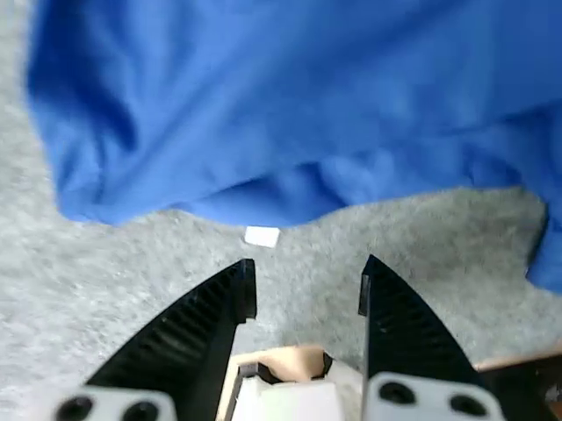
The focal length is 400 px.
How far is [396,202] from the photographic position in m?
0.179

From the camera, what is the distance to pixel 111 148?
0.174 metres

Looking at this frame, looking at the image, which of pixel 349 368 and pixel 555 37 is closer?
pixel 555 37

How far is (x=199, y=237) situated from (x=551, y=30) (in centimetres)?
16.9

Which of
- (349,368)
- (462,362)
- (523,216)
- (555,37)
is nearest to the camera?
(462,362)

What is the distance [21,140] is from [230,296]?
0.121 m

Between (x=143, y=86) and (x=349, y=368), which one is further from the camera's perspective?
(x=349, y=368)

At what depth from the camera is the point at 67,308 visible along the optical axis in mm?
212

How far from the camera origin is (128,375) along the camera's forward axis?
3.19 inches

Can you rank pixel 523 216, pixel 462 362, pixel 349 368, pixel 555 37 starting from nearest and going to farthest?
pixel 462 362
pixel 555 37
pixel 523 216
pixel 349 368

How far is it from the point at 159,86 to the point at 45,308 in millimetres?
136

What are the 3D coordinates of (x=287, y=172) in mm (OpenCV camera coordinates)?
(8, -15, 183)

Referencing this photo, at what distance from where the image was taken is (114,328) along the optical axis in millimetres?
218

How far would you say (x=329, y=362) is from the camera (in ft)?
0.787

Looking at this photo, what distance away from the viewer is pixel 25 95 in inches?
6.31

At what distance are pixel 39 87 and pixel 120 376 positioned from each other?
0.129 metres

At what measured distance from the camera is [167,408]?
0.233ft

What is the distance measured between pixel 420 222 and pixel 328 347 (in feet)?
0.301

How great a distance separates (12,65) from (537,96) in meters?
0.211

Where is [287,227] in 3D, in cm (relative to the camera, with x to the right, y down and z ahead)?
(0.8, 1.0, 18.8)

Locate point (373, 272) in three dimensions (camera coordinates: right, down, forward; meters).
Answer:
(0.031, 0.020, 0.121)

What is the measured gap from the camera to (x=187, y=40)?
156 millimetres

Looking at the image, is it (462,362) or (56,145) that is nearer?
(462,362)
